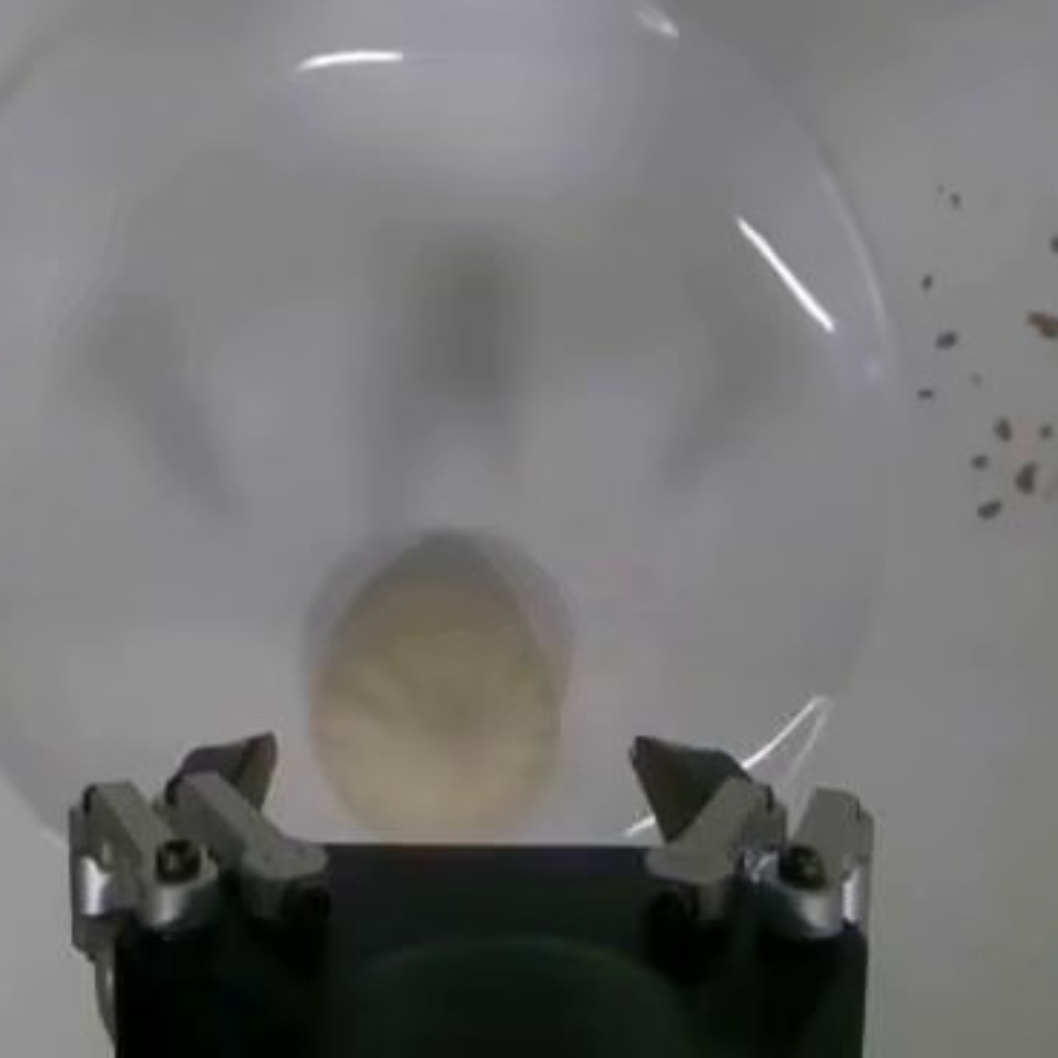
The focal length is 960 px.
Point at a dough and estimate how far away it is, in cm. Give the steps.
Pixel: (438, 688)
Edges: (314, 711), (556, 711)
Apparent size = 556 - 314 = 242 px
Physical size ≈ 8.0 cm
Depth = focal length * physical size / apparent size = 960 * 8.0 / 242 = 31.7 cm
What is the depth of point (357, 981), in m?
0.133
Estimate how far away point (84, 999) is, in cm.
30.9
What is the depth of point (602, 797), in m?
0.323
